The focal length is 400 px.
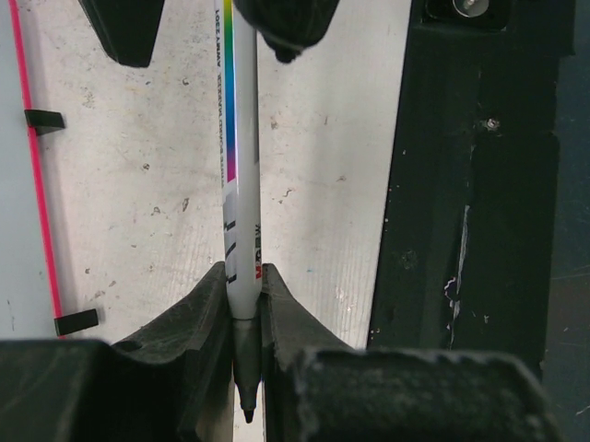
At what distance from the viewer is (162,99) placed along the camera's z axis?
0.321 meters

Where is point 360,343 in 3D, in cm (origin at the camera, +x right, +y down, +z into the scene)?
(5.0, 9.3, 30.8)

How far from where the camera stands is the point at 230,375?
0.095m

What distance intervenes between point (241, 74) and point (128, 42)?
53 millimetres

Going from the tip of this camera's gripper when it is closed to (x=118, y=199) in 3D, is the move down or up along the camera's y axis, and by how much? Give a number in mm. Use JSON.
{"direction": "up", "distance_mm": 36}

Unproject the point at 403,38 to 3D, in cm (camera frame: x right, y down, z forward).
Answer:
(9.0, -15.3, 34.4)

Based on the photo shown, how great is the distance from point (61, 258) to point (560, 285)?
0.390m

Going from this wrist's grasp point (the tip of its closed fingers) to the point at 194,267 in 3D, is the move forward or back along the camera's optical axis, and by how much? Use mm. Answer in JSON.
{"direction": "forward", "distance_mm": 156}

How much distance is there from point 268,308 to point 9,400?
70 millimetres

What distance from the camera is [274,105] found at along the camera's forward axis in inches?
12.89

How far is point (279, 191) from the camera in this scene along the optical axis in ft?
1.044

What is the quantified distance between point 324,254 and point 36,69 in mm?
284

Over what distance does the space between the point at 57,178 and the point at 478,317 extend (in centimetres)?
34.9

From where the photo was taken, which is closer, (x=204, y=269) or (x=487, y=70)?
(x=204, y=269)

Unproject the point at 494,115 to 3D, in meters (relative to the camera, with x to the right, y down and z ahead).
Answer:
(0.162, -0.086, 0.339)

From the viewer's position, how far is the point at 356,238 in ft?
1.044

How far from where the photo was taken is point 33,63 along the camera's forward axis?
316mm

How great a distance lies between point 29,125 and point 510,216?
0.379 metres

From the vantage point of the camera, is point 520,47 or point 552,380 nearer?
point 552,380

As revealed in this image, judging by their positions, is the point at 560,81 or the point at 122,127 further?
the point at 560,81

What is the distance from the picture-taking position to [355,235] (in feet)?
1.045

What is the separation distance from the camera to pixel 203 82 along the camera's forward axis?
1.067 feet

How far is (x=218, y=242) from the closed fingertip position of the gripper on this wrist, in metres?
0.166

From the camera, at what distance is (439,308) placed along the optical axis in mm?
316

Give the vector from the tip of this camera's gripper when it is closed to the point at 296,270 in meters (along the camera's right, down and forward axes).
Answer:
(0.019, 0.019, 0.163)
